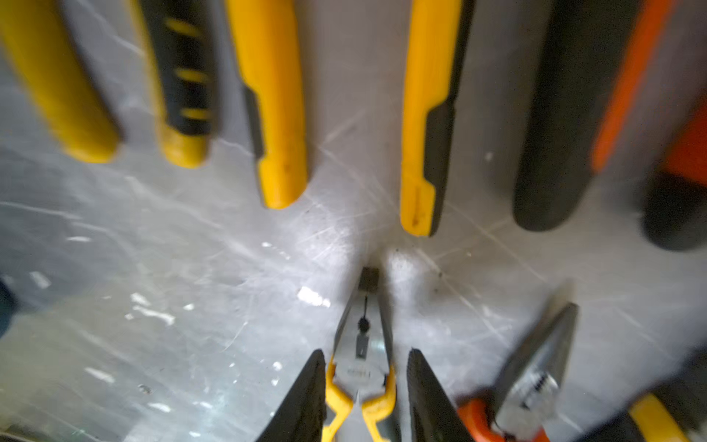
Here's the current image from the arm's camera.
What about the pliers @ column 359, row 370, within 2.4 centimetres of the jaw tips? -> Yes.
